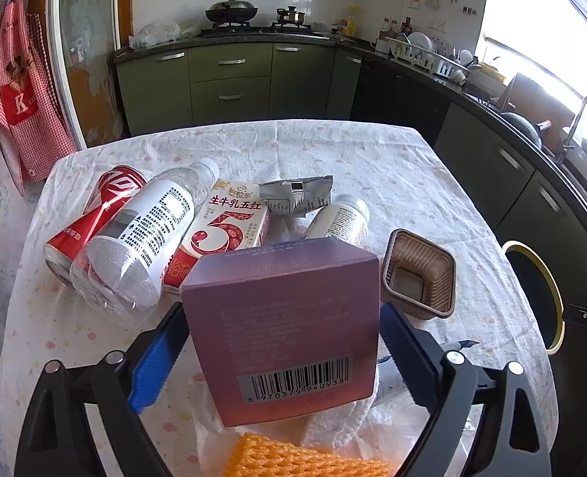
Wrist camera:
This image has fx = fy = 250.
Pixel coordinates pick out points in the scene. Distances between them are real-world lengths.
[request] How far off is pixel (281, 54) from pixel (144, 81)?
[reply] 0.774 m.
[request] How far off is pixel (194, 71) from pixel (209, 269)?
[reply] 1.410 m.
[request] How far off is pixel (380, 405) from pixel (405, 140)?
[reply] 0.378 m.
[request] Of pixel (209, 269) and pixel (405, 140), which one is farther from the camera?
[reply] Pixel (405, 140).
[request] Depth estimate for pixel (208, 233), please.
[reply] 0.173 m.
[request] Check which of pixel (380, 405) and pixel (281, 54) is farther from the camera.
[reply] Pixel (281, 54).
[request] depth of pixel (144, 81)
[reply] 0.966 m.
